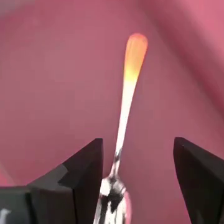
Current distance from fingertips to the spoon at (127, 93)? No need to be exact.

Close to 8 cm.

